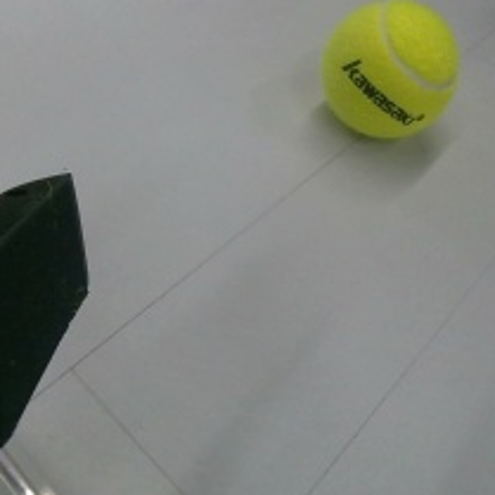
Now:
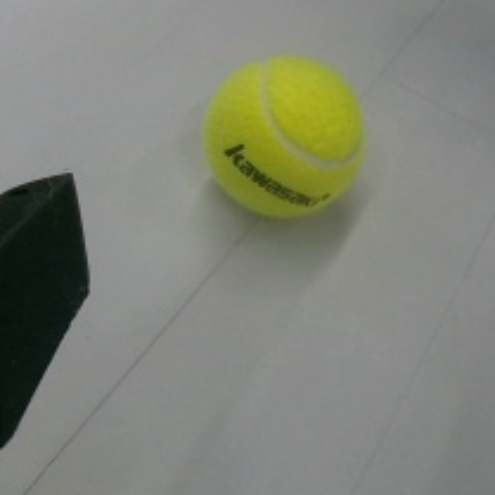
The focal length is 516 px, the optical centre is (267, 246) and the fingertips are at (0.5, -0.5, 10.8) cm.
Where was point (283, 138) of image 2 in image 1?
[395, 56]
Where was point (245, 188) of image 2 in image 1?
[354, 100]
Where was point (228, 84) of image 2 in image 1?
[350, 16]
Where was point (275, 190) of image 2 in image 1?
[381, 102]
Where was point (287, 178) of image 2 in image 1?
[393, 92]
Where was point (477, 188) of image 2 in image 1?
out of view
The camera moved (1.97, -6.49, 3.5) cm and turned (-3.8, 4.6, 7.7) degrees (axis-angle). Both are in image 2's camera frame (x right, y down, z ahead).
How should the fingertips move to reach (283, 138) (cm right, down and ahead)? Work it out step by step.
Same point in image 1: (395, 56)
Lens distortion: small
With the camera's turn undone = (395, 56) rotated by (3.8, -4.6, -7.7) degrees = (326, 6)
Parallax in y = 6 - 138 = -132 px
Pixels from centre = 6 - 246 = -240 px
Depth = (focal length · move down - pixels from centre · move ahead) / parallax = (516 · (-6.49) - (-240) · 3.5) / (-132) = (-3348.84 - (-840)) / (-132) = -2508.84 / (-132) = 19.0 cm
Right of the camera = (x - centre x) · depth / focal length = (283 - 267) · 19.0 / 516 = 0.6 cm
Down from the camera = (y - centre y) · depth / focal length = (138 - 246) · 19.0 / 516 = -4.0 cm
Offset = (right, down, depth) - fingertips = (0.6, -4.0, 19.0) - (0.5, -0.5, 10.8) = (0.1, -3.5, 8.2) cm
Between the fingers? no
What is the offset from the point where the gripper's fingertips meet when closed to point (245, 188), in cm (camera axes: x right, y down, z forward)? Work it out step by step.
Same point in image 1: (354, 100)
Lens distortion: small
With the camera's turn undone = (354, 100) rotated by (3.8, -4.6, -7.7) degrees = (291, 56)
Parallax in y = 56 - 188 = -132 px
Pixels from centre = 56 - 246 = -190 px
Depth = (focal length · move down - pixels from centre · move ahead) / parallax = (516 · (-6.49) - (-190) · 3.5) / (-132) = (-3348.84 - (-665)) / (-132) = -2683.84 / (-132) = 20.3 cm
Right of the camera = (x - centre x) · depth / focal length = (245 - 267) · 20.3 / 516 = -0.9 cm
Down from the camera = (y - centre y) · depth / focal length = (188 - 246) · 20.3 / 516 = -2.3 cm
Offset = (right, down, depth) - fingertips = (-0.9, -2.3, 20.3) - (0.5, -0.5, 10.8) = (-1.4, -1.8, 9.5) cm
Between the fingers? no
